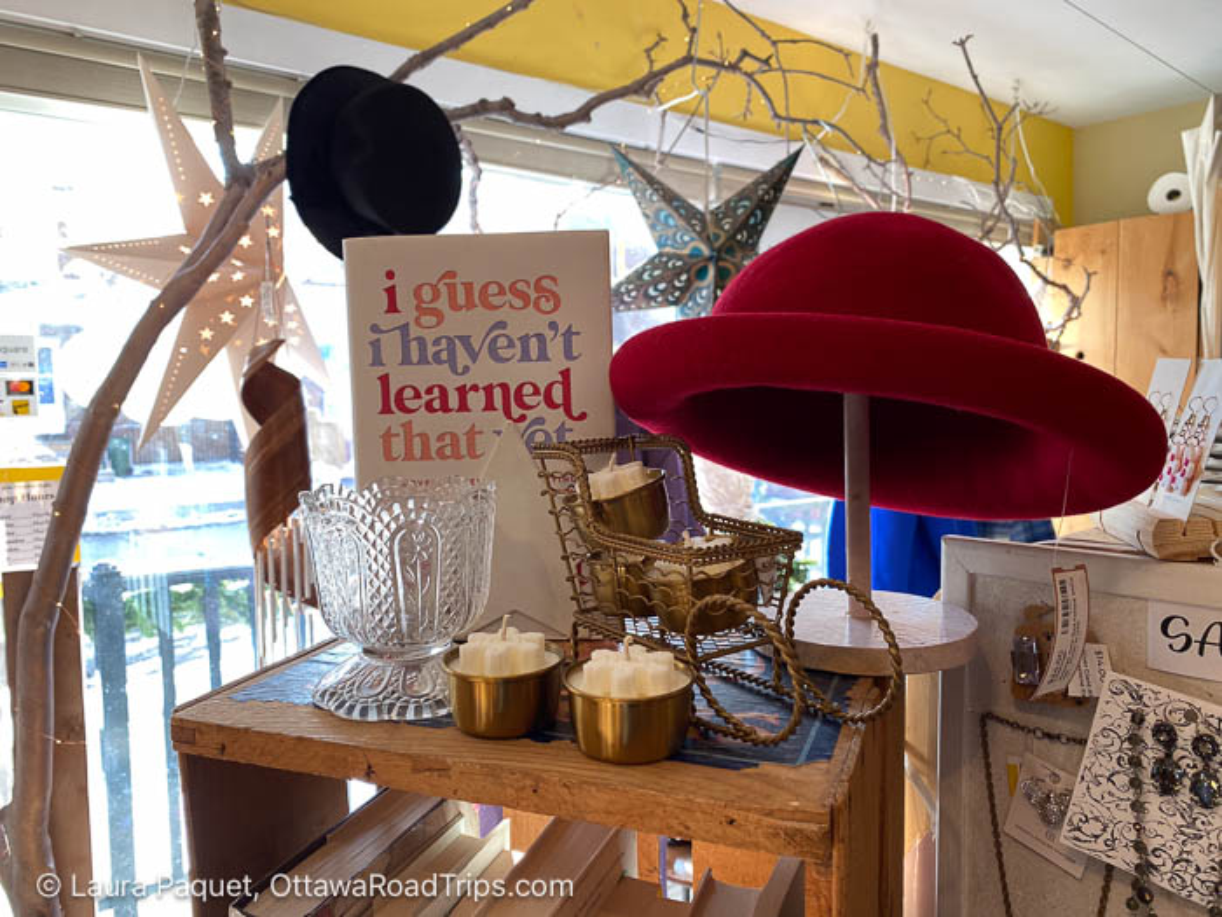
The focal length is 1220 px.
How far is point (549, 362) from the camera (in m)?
0.856
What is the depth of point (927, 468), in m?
0.925
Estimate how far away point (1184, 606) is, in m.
0.789
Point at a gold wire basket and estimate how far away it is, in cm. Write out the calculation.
Pixel: (683, 577)
Endpoints: (536, 448), (861, 720)
Apparent size = √((861 − 536)² + (720 − 448)²) = 424 px
Physical size ≈ 25.4 cm
Distance from the camera = focal length × physical size / apparent size = 1220 × 25.4 / 424 = 73.1 cm
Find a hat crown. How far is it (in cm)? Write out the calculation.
Pixel: (887, 276)
Endpoints: (748, 266), (1023, 290)
Apparent size = √((1023 − 748)² + (290 − 266)²) = 276 px
Physical size ≈ 16.9 cm
Distance from the camera = focal length × physical size / apparent size = 1220 × 16.9 / 276 = 74.7 cm
